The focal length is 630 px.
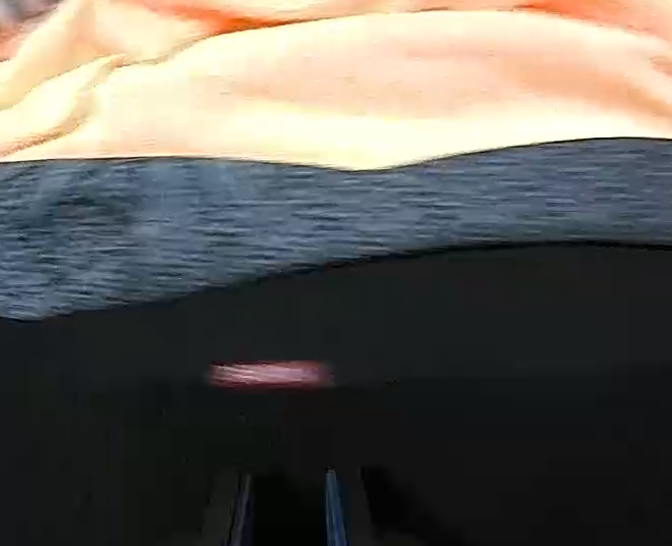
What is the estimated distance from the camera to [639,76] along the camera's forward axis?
174 mm

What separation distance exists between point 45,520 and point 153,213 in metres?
0.081

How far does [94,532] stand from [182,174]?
91 mm

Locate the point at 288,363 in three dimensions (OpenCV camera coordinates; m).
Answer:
(-0.010, 0.020, 0.138)

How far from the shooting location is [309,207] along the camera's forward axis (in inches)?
6.00

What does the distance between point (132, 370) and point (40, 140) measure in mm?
85

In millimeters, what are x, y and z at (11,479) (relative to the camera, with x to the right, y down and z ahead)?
(-81, 51, 136)

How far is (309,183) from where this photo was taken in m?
0.156

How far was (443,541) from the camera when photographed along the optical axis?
0.116 metres

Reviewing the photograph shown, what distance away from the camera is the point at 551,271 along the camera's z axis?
139 millimetres

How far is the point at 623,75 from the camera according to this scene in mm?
175

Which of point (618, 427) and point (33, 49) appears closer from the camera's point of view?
point (618, 427)

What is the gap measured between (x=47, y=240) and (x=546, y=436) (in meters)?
0.133

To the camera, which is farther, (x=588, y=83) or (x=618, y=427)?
(x=588, y=83)

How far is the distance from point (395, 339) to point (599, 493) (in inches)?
2.23

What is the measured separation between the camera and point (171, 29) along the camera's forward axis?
18.0 cm

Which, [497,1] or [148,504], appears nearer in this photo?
[148,504]

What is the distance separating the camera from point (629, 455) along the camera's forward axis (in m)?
0.123

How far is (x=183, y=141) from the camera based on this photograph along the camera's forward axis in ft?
0.579

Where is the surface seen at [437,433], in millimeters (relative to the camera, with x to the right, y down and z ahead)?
(22, 34, 129)

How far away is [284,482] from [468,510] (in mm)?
39
